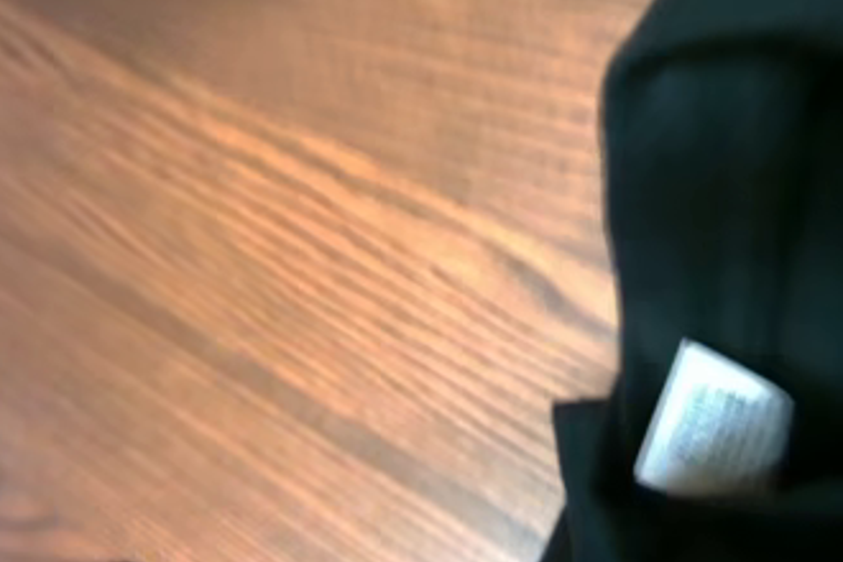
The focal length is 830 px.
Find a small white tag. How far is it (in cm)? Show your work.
Location: (716, 435)
Edges: (696, 493), (742, 369)
Size in pixels = √((742 − 696)² + (493 − 369)²) = 132 px
True size ≈ 3.1 cm
Depth = focal length × true size ÷ size in pixels = 830 × 3.1 ÷ 132 = 19.5 cm
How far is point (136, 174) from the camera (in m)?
0.28
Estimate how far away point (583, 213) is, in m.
0.22
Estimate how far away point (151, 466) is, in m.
0.28
